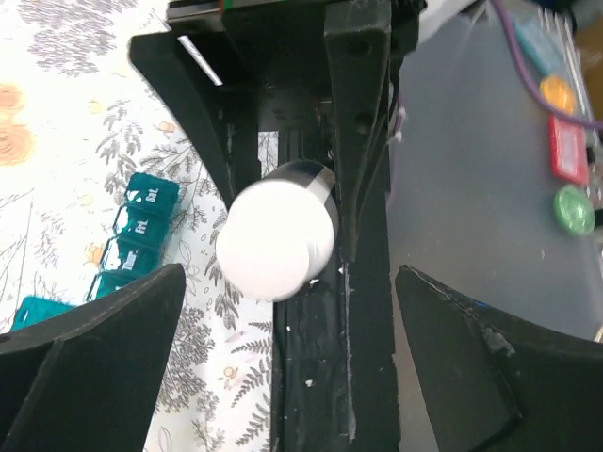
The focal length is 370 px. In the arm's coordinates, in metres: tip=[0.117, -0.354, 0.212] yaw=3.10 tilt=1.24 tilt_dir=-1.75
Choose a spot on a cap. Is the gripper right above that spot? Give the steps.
Cap: at (276, 240)
Spot straight below the gripper: (290, 274)
Gap right in the image ~ -0.010 m
Gap up in the image ~ 0.010 m
Image right, in the arm's axes = (cos(yaw), sin(yaw)) = (cos(3.10), sin(3.10)) = (-0.999, 0.042)
Image up, in the arm's axes = (-sin(yaw), cos(yaw)) = (-0.042, -0.999)
Move = gap right * image right + gap up * image up = -0.010 * (-0.999, 0.042) + 0.010 * (-0.042, -0.999) = (0.010, -0.010) m
Goal = tip + move = (0.117, -0.354) + (0.010, -0.010) = (0.127, -0.364) m
Distance to move = sqrt(0.010**2 + (-0.010)**2) = 0.014 m
Lined up (within 0.02 m)? 0.014 < 0.02, so yes
